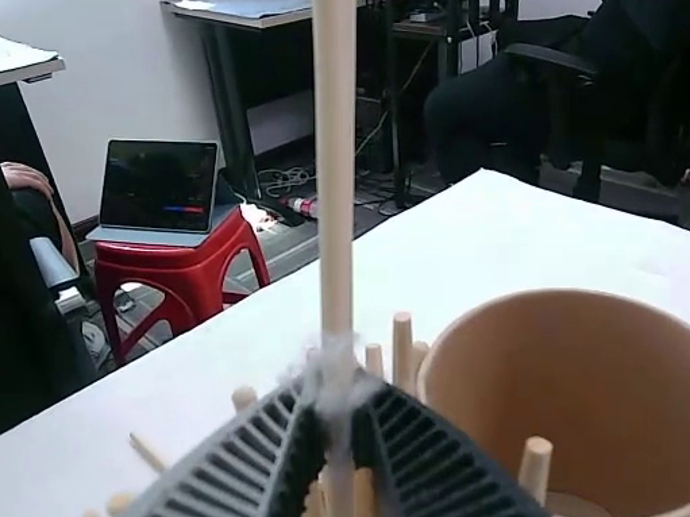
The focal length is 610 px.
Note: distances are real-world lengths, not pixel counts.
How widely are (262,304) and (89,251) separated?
3.322 feet

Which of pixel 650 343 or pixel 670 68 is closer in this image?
pixel 650 343

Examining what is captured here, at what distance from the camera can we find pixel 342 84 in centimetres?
10.4

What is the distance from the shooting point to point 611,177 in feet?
8.005

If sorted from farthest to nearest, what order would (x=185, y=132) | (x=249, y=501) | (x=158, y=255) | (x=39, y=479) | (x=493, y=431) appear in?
(x=185, y=132), (x=158, y=255), (x=39, y=479), (x=493, y=431), (x=249, y=501)

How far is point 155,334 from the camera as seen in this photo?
178.8 centimetres

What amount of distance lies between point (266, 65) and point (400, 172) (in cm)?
67.9

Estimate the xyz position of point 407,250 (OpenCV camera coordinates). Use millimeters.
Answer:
(57, -7, 557)

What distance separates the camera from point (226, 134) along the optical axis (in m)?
2.450

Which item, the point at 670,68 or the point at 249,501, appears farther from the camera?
the point at 670,68

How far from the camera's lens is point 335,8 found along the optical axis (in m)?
0.100

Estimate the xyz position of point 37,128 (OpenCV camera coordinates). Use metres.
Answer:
(-1.049, -0.442, 2.136)

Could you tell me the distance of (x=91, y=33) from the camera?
7.089 ft

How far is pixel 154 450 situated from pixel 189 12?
2.119 metres

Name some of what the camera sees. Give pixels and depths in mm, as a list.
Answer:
- screen (160, 186): 1350 mm
- paper cup (596, 400): 176 mm
- red stool (174, 281): 1277 mm
- gripped chopstick (334, 143): 107 mm

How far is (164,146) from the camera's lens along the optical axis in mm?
1357

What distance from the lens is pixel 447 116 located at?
176.7 cm

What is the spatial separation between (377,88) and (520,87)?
3.523ft
